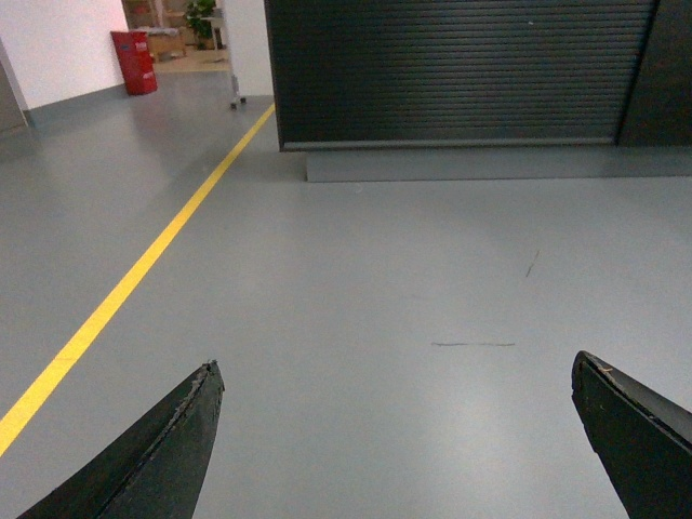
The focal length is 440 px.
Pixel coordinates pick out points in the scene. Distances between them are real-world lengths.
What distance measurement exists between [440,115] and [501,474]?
52.31 inches

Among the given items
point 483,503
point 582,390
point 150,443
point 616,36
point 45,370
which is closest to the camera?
point 150,443

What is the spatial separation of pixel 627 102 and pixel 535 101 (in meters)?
0.35

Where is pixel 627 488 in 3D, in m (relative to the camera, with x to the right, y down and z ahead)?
(0.053, 0.043, 0.083)

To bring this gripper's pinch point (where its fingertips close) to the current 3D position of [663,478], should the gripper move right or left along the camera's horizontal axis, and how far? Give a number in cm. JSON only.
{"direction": "right", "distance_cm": 4.4}

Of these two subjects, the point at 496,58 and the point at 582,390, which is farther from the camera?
the point at 496,58

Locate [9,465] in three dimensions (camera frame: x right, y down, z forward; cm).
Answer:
(-60.2, 34.5, 74.0)

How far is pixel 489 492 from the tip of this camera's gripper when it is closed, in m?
0.71

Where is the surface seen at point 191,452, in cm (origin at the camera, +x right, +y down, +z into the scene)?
(-3.2, 3.6, 8.4)

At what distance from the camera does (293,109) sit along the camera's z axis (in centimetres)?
164.3

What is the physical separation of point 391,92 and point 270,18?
492 millimetres

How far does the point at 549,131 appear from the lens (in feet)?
5.54

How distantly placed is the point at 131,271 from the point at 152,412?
132.9cm

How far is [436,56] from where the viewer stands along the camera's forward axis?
5.093 feet

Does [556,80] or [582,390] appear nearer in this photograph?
[582,390]

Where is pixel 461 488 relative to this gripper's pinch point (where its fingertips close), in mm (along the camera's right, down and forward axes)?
(161, 335, 592)

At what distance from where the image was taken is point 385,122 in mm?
1666

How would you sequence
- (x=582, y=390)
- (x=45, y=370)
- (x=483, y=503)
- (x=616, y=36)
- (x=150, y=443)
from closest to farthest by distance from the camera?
(x=150, y=443) < (x=582, y=390) < (x=483, y=503) < (x=45, y=370) < (x=616, y=36)

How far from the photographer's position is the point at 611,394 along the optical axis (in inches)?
3.31

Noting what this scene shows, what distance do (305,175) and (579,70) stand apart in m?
1.16

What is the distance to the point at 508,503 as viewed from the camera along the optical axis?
2.199 feet

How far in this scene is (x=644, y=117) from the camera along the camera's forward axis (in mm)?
1648

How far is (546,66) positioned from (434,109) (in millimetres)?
429

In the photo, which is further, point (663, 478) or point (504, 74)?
point (504, 74)

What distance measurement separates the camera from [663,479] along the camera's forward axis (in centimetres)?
7.4

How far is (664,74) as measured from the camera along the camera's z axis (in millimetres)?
1571

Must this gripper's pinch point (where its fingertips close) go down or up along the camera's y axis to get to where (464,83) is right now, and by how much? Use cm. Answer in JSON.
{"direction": "up", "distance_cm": 70.9}
